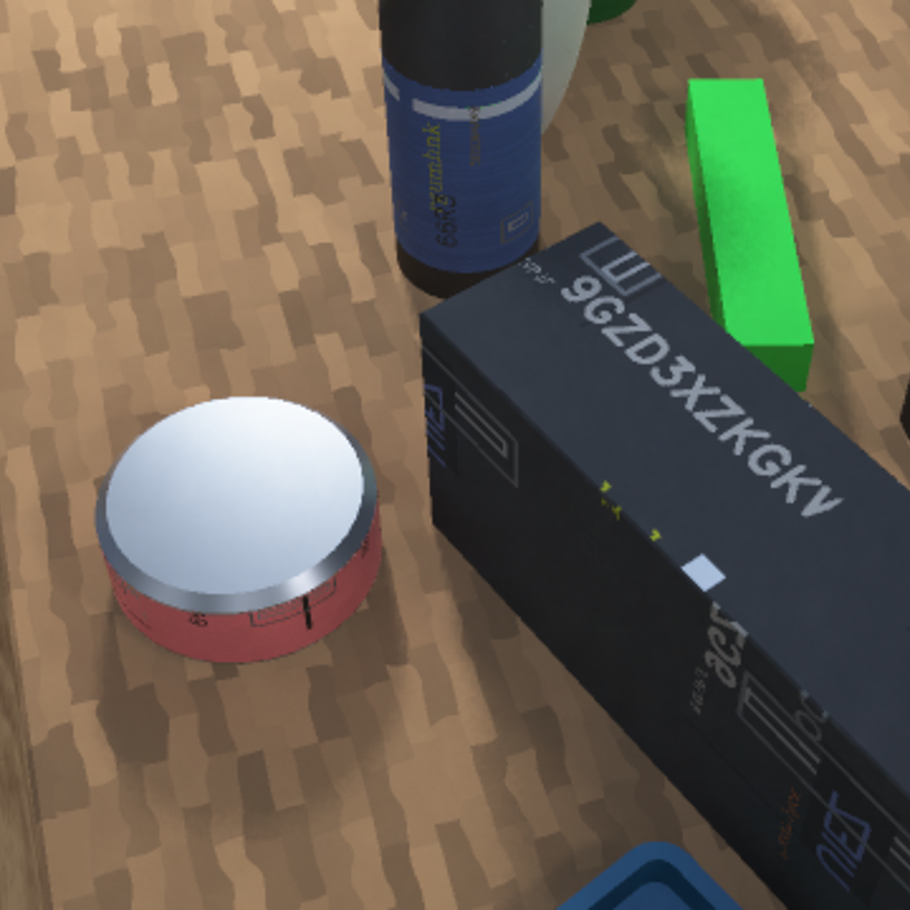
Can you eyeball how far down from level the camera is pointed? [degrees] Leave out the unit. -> 50
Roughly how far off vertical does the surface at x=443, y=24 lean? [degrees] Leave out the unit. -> 24
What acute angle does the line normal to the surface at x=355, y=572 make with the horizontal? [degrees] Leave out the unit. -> 1
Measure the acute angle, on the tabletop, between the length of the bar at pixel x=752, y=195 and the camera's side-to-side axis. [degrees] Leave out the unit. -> 90
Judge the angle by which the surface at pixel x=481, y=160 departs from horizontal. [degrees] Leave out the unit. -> 90
